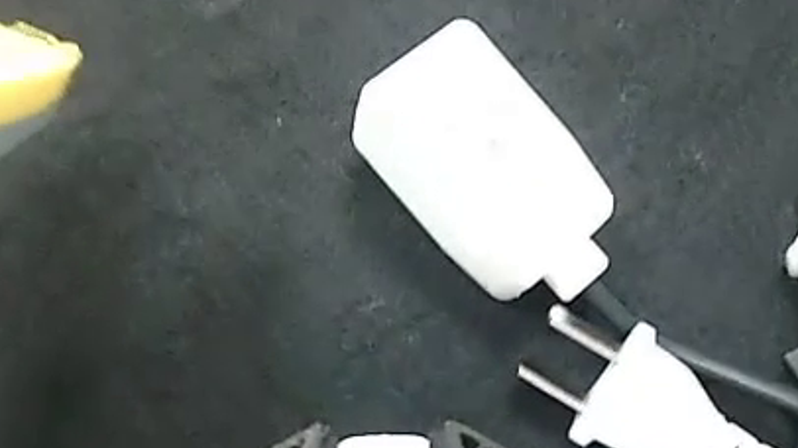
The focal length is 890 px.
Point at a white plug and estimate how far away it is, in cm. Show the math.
Pixel: (453, 126)
Edges: (397, 62), (586, 285)
Size in the image = sqrt((586 - 397)^2 + (285 - 62)^2) = 292 px
Physical size: about 5.7 cm
Depth = focal length * physical size / size in the image = 890 * 5.7 / 292 = 17.4 cm
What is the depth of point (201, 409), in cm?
17.2
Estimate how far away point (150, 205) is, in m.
0.18
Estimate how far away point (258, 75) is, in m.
0.19
